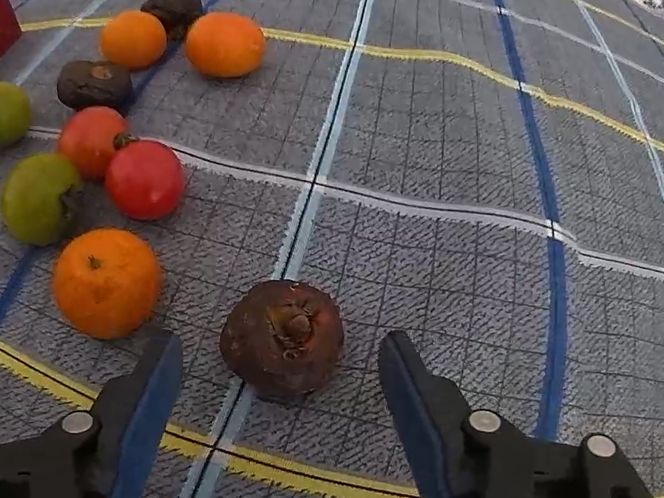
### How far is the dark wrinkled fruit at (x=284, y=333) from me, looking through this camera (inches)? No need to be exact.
5 in

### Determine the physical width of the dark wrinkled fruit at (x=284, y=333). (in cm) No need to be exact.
4 cm

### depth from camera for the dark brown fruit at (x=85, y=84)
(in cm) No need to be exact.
18 cm

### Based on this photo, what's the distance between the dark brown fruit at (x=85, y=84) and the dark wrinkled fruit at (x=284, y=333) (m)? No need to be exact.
0.15 m

